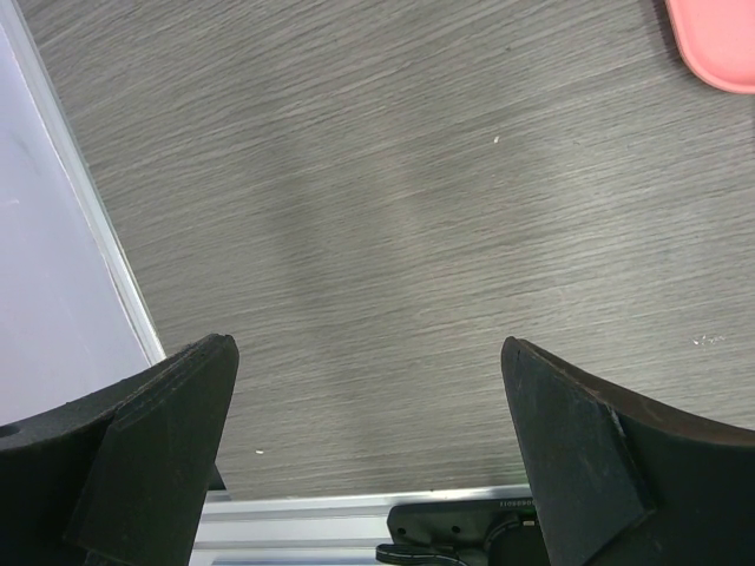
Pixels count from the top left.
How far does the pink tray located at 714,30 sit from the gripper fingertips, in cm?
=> Around 21cm, I'd say.
